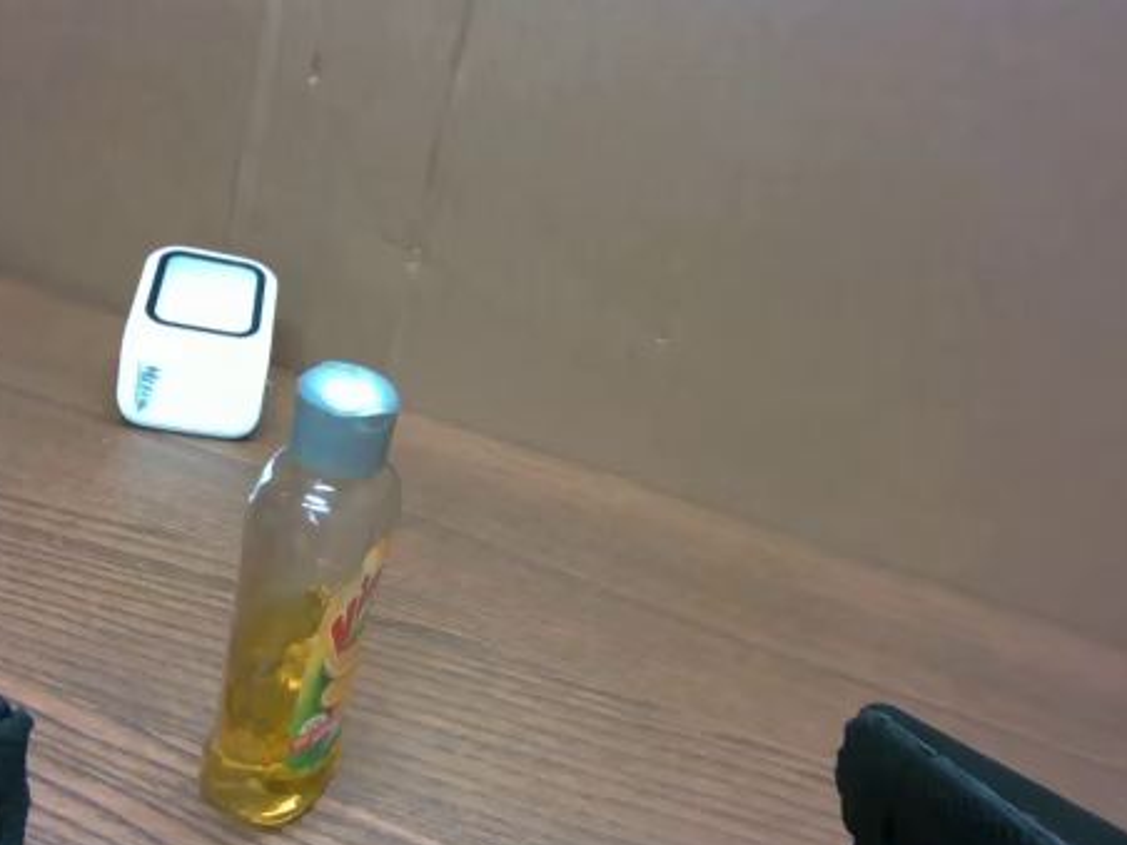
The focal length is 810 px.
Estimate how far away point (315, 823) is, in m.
0.293
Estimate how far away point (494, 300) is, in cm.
60.8
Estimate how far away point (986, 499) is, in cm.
58.2
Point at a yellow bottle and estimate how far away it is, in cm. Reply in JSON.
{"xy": [325, 497], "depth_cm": 24.0}
